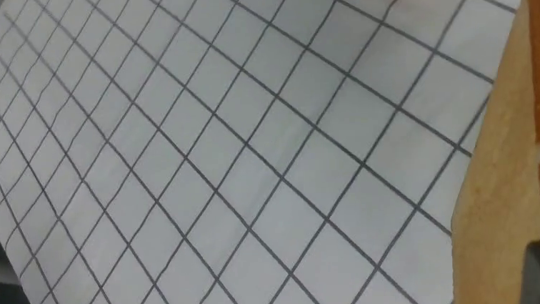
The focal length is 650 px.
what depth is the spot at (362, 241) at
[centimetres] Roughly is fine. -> About 38 cm.
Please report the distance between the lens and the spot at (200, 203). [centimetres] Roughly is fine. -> About 48 cm.
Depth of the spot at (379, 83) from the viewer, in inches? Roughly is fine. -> About 16 in.
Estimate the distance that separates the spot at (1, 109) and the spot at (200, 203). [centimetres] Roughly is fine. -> About 39 cm.
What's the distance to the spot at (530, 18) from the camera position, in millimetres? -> About 140 mm.
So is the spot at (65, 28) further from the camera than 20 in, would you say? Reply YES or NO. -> YES.
